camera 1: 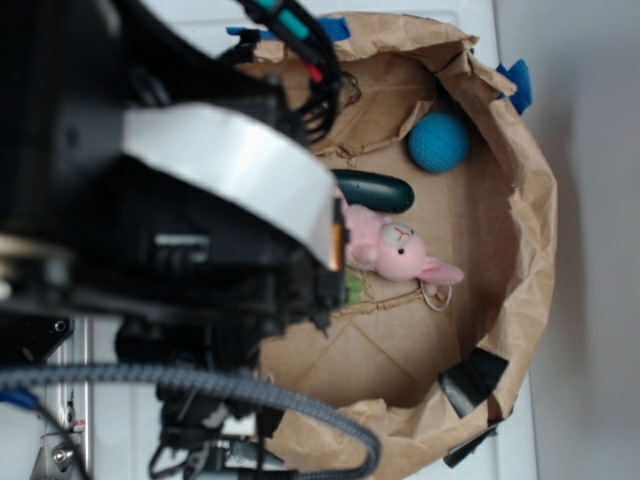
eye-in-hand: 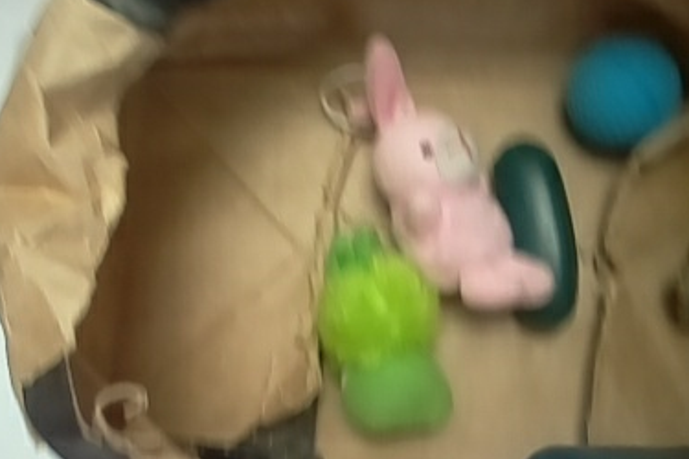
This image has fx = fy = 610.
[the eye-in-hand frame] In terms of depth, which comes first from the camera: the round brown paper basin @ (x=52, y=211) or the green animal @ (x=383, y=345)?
The round brown paper basin.
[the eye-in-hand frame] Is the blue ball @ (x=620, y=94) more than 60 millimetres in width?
No.
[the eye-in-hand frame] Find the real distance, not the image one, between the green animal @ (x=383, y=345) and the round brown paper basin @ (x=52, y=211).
About 113 millimetres.
